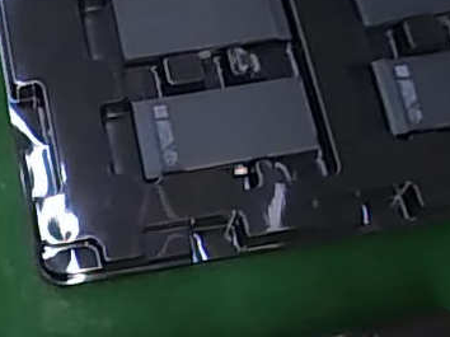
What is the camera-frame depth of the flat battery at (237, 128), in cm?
32.8
